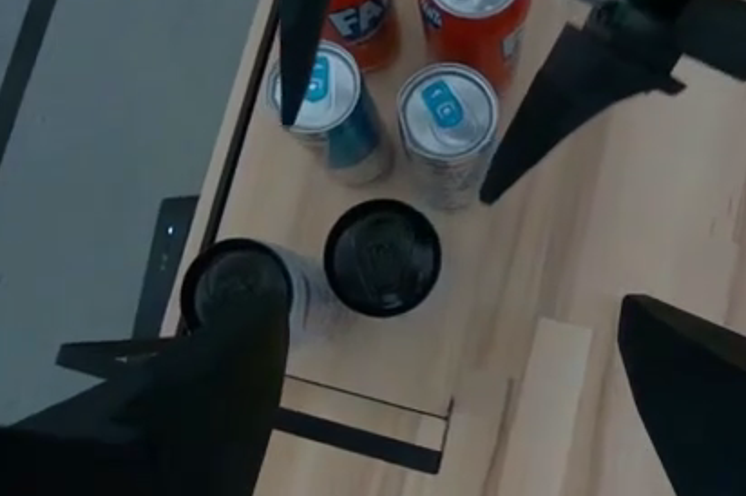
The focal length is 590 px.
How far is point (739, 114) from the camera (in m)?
0.46
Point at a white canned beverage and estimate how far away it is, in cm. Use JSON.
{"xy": [337, 127], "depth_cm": 30.4}
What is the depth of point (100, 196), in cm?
139.4
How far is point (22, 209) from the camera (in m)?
1.41
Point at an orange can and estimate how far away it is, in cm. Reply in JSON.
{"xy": [363, 29], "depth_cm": 37.5}
